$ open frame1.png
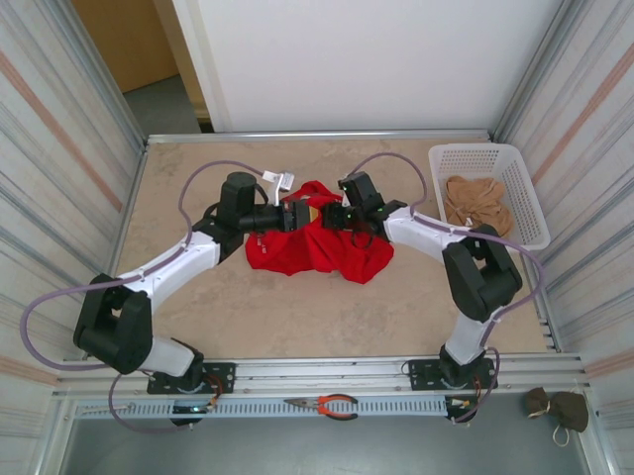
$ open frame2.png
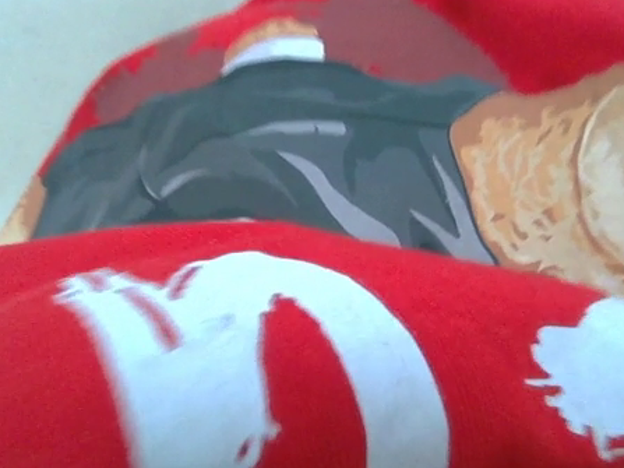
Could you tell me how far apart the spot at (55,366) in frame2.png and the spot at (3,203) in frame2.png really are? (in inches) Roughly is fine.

About 11 inches, straight-line.

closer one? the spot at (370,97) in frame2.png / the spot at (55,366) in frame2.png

The spot at (55,366) in frame2.png.

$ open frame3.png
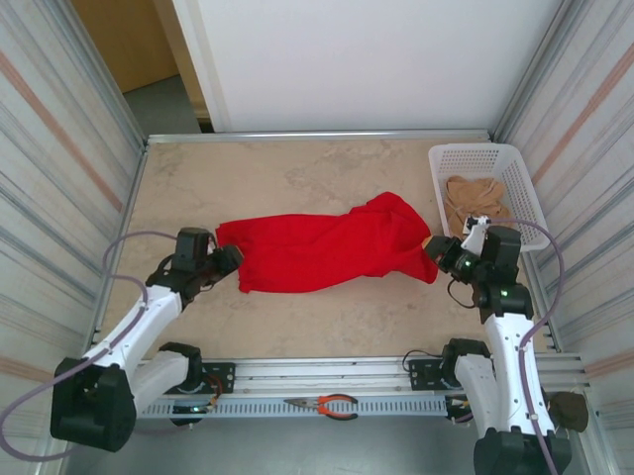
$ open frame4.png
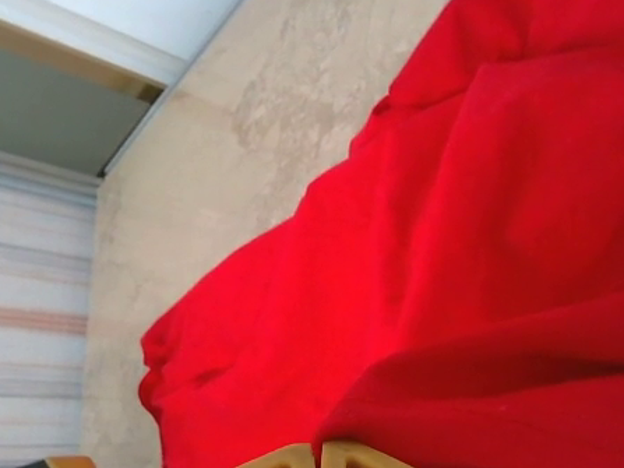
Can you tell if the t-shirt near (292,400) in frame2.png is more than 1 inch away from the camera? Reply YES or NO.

YES

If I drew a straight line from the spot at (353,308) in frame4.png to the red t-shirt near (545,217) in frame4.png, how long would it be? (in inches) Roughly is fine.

Around 6 inches, point to point.

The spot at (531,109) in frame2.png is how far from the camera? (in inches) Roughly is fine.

The depth is 6 inches.

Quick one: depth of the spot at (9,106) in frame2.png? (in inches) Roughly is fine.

It's roughly 12 inches from the lens.

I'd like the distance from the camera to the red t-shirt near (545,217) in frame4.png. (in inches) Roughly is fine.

Somewhere near 9 inches.

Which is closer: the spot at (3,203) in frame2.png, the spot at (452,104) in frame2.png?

The spot at (452,104) in frame2.png, I think.

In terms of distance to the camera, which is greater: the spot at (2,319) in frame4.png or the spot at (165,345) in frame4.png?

The spot at (2,319) in frame4.png, by depth.

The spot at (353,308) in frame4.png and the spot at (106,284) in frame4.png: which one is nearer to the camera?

The spot at (353,308) in frame4.png sits closer.

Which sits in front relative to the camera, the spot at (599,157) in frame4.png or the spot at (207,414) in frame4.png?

The spot at (599,157) in frame4.png, I think.

